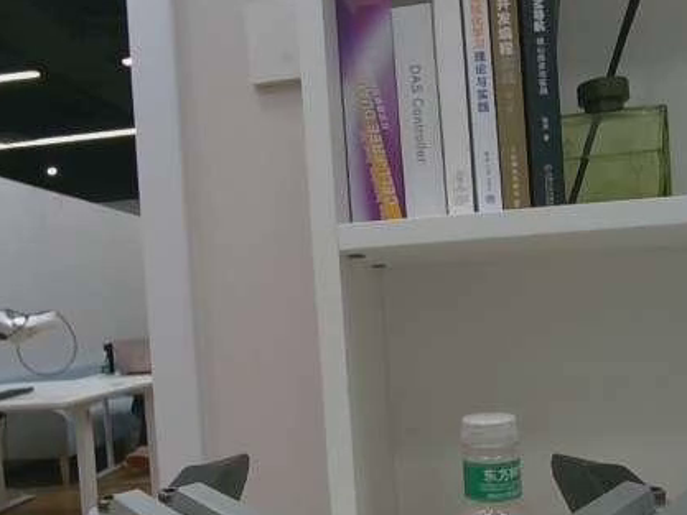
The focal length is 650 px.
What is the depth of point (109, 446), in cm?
416.1
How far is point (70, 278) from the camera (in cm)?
485.5
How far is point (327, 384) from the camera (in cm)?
44.4
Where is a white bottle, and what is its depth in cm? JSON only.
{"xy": [488, 436], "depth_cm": 45.1}
